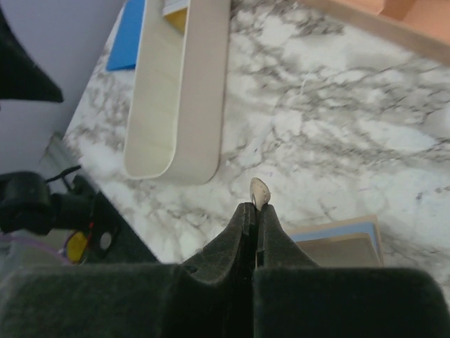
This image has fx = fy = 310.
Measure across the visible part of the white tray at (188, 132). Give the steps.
True span ≈ 12.3 cm
Opposite edges: (134, 86), (223, 93)
Span in pixels = √((223 − 134)² + (93 − 86)²) = 89 px
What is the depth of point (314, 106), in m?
0.349
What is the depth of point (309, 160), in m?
0.339
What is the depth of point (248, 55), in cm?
42.1
